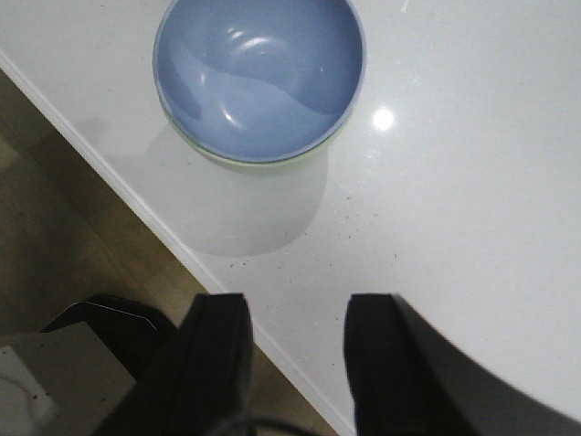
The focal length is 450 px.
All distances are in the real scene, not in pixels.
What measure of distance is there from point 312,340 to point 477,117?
0.218 meters

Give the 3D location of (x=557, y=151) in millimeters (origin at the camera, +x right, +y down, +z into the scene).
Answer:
(208, -52, 353)

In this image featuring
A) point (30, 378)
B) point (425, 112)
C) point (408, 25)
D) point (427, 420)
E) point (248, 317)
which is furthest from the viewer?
point (30, 378)

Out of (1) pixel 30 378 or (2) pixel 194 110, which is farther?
(1) pixel 30 378

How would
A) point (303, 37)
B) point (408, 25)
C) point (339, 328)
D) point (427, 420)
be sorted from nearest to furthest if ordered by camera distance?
point (427, 420), point (339, 328), point (303, 37), point (408, 25)

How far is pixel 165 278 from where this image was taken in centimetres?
99.6

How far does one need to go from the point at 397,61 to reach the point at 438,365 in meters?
0.341

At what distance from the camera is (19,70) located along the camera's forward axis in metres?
0.362

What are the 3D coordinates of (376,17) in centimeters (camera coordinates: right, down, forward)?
(7.5, -17.4, 39.1)

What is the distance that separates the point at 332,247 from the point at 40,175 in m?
0.971

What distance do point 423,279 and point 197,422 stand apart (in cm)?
26.8

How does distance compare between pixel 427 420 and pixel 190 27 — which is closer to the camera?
pixel 427 420

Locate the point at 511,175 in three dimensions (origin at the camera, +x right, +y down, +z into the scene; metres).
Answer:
(0.168, -0.033, 0.345)

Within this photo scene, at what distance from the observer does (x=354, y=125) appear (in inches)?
13.99

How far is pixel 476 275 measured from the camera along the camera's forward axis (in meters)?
0.319

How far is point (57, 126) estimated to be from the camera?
1.146ft

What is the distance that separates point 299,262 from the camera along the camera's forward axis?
31.9cm

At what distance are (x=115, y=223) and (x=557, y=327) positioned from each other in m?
0.928

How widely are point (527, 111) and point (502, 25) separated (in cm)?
8.7

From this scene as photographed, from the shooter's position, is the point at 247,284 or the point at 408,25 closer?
the point at 247,284

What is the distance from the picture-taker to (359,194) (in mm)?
337

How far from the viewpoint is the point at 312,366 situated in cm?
29.7

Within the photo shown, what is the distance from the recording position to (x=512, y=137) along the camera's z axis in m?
0.356
